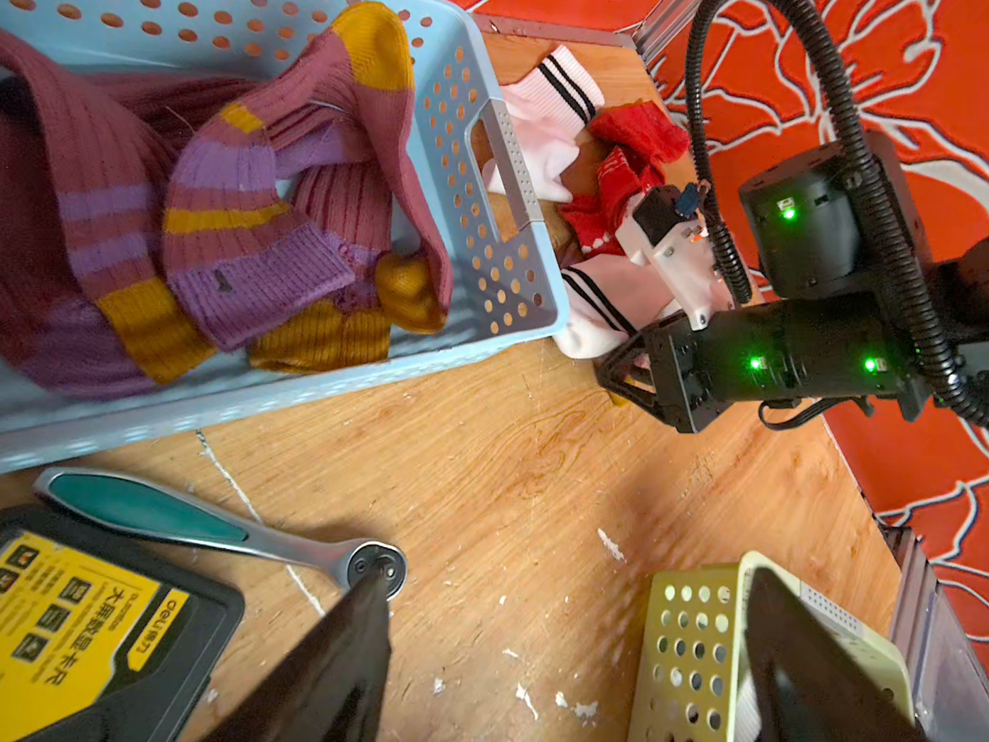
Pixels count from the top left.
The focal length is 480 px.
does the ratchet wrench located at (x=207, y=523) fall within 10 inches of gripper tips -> Yes
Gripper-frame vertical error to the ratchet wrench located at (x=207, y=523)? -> 3.0 inches down
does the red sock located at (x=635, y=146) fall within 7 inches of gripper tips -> No
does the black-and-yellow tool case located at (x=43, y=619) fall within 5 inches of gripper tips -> No
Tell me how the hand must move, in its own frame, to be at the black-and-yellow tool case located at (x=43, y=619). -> 6.9 inches left, then 2.7 inches down, then 1.5 inches forward
